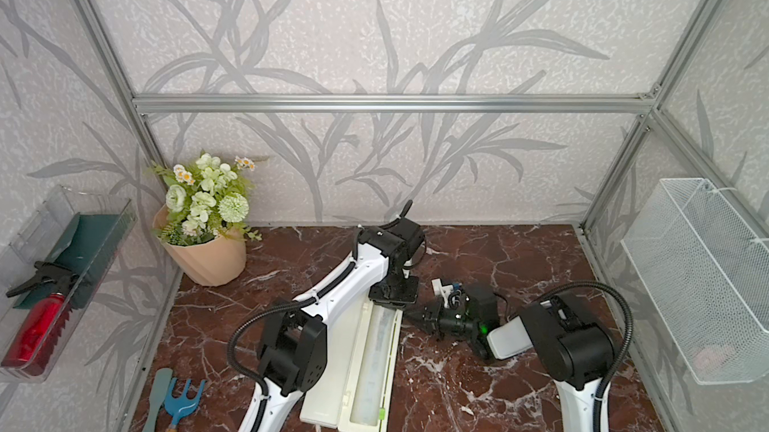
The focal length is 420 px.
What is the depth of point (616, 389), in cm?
92.0
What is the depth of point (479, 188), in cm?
118.8
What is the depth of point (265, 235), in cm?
121.6
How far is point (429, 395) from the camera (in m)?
0.91
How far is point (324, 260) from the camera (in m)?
1.15
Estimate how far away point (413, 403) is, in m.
0.90
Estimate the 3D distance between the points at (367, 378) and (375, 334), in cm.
10.7
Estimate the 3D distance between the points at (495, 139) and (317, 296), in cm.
70.4
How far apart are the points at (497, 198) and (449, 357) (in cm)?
50.7
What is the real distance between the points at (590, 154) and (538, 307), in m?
0.66
